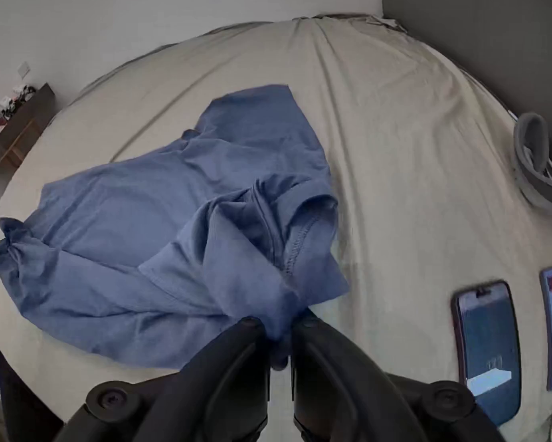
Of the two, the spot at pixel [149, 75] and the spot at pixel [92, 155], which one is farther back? spot at pixel [149, 75]
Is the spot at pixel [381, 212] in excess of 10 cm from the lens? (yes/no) yes
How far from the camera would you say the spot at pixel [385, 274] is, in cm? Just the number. 19.5
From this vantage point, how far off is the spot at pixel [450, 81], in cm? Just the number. 36.6
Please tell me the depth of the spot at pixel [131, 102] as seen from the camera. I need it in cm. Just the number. 53.9
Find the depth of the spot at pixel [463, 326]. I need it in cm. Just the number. 14.8
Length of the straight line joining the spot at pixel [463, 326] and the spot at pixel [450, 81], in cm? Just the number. 53.8
